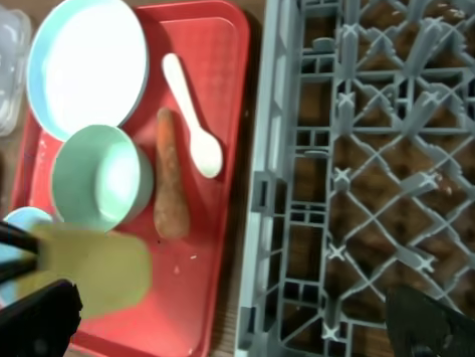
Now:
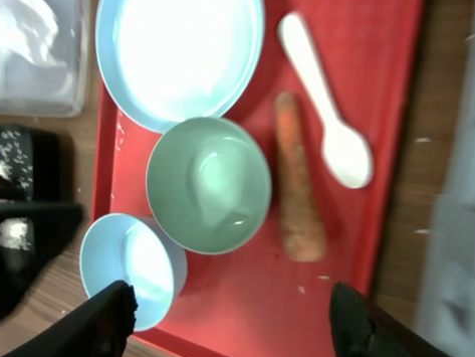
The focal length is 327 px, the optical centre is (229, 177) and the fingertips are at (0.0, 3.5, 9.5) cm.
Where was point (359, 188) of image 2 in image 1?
[213, 177]
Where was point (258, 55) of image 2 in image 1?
[146, 82]
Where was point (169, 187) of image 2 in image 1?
[70, 183]
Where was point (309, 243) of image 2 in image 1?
[172, 220]
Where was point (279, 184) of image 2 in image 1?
[156, 178]
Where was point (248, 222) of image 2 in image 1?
[131, 210]
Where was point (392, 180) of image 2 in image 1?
[237, 171]
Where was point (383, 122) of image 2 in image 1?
[229, 128]
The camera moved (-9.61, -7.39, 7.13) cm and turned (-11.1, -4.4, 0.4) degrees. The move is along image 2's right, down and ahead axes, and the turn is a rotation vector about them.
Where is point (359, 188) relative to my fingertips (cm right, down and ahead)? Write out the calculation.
Same point in image 1: (213, 177)
Lens distortion: small
Without the rotation = (213, 177) rotated by (11.1, 4.4, -0.4) degrees = (238, 113)
Disparity in x = 238 - 359 = -121 px
Pixels from centre = 238 - 229 = 9 px
Depth = (focal length × move right - pixels from centre × move ahead) / disparity = (327 × (-9.61) - 9 × 7.13) / (-121) = (-3142.47 - 64.17) / (-121) = -3206.64 / (-121) = 26.5 cm
Right of the camera = (x - centre x) × depth / focal length = (359 - 229) × 26.5 / 327 = 10.5 cm
Down from the camera = (y - centre y) × depth / focal length = (188 - 177) × 26.5 / 327 = 0.9 cm
Offset = (right, down, depth) - fingertips = (10.5, 0.9, 26.5) - (0.0, 3.5, 9.5) = (10.5, -2.6, 17.0) cm
Would closing now pinch that exact spot? no
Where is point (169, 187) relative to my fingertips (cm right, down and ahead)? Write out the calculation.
Same point in image 1: (70, 183)
Lens distortion: small
Without the rotation = (70, 183) rotated by (11.1, 4.4, -0.4) degrees = (98, 121)
Disparity in x = 98 - 169 = -71 px
Pixels from centre = 98 - 229 = -131 px
Depth = (focal length × move right - pixels from centre × move ahead) / disparity = (327 × (-9.61) - (-131) × 7.13) / (-71) = (-3142.47 - (-934.03)) / (-71) = -2208.44 / (-71) = 31.1 cm
Right of the camera = (x - centre x) × depth / focal length = (169 - 229) × 31.1 / 327 = -5.7 cm
Down from the camera = (y - centre y) × depth / focal length = (187 - 177) × 31.1 / 327 = 1.0 cm
Offset = (right, down, depth) - fingertips = (-5.7, 1.0, 31.1) - (0.0, 3.5, 9.5) = (-5.7, -2.5, 21.6) cm
Would closing now pinch that exact spot? no
